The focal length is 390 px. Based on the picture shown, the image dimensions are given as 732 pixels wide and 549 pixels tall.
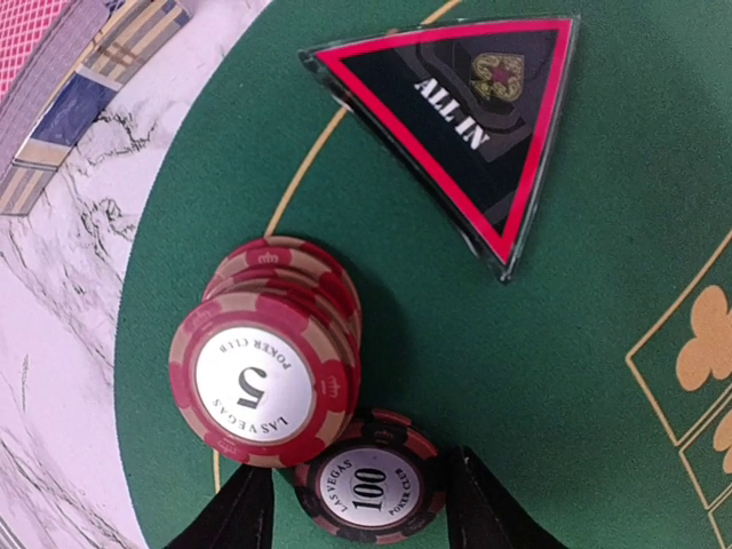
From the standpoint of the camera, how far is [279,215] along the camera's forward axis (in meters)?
0.09

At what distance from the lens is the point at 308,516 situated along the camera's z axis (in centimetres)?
10.0

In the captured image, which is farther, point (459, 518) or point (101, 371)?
point (101, 371)

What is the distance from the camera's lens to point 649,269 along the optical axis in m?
0.08

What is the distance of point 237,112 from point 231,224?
0.095ft

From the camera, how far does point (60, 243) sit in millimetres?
104

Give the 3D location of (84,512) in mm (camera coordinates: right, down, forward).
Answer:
(-115, 101, 116)

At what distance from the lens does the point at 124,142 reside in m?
0.10

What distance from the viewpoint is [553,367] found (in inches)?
3.49

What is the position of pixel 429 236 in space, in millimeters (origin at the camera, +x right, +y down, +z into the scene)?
(17, -8, 89)

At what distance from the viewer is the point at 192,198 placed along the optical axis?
0.10 m

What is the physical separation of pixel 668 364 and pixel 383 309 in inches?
3.28

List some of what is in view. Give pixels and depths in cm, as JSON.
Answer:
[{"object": "green mat", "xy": [549, 389], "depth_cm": 8.9}]

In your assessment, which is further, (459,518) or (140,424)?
(140,424)

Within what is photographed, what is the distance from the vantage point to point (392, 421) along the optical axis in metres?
0.09

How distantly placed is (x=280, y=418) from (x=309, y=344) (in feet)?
0.06

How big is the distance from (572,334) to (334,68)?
0.08 metres
